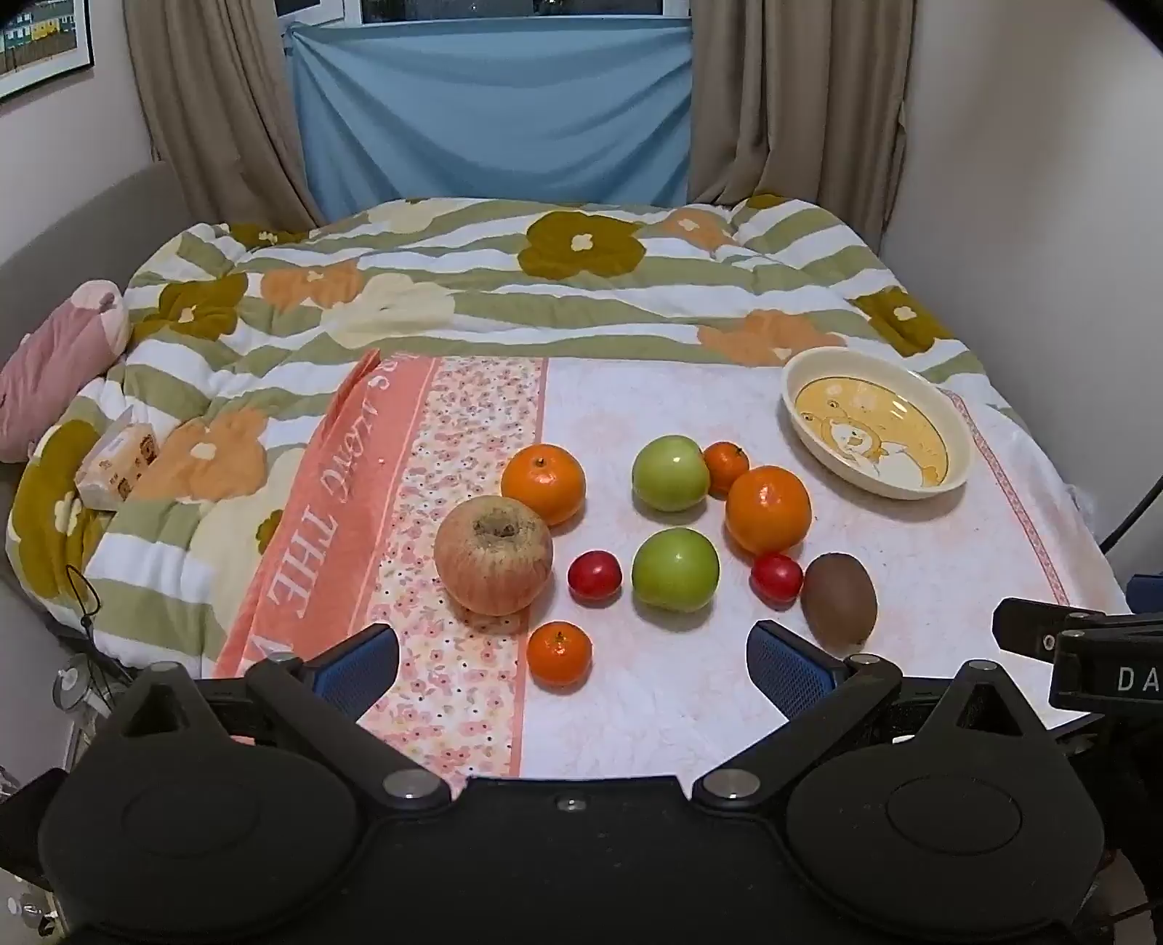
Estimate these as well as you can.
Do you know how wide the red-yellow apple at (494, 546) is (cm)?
6.8 cm
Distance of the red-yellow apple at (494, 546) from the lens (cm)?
29.8 cm
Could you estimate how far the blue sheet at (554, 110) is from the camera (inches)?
49.1 in
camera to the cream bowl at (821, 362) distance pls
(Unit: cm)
48.5 cm
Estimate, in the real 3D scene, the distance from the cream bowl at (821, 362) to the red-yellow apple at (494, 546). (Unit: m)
0.382 m
